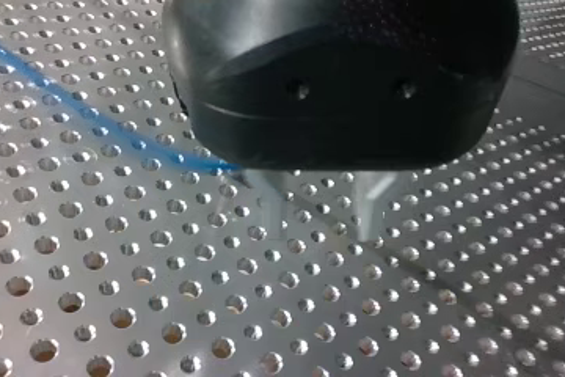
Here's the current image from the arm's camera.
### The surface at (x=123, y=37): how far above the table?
0.0 centimetres.

